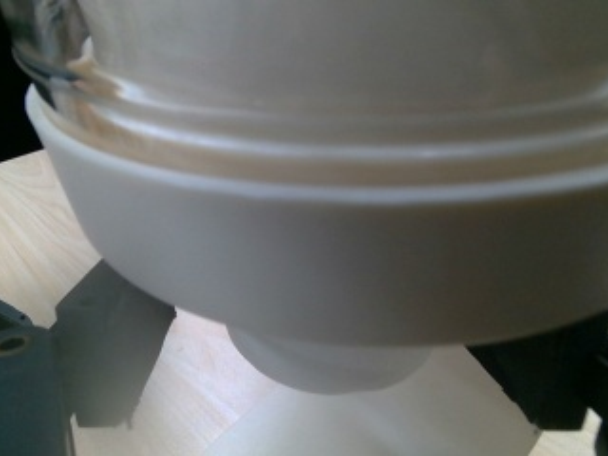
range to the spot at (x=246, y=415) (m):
0.200
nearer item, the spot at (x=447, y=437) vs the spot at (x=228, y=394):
spot at (x=447, y=437)
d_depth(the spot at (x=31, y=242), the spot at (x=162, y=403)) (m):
0.118
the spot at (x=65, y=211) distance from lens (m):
0.377
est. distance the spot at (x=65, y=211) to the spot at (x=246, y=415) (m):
0.287
